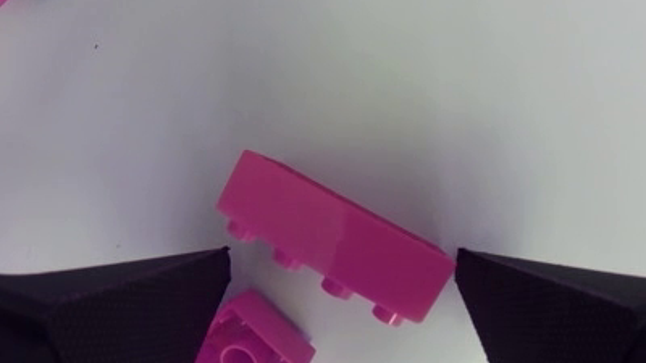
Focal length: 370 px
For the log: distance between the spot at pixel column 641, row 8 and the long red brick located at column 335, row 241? 165 millimeters
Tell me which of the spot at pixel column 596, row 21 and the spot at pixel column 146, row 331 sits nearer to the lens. the spot at pixel column 146, row 331
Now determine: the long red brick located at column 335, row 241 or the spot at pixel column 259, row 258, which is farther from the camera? the spot at pixel column 259, row 258
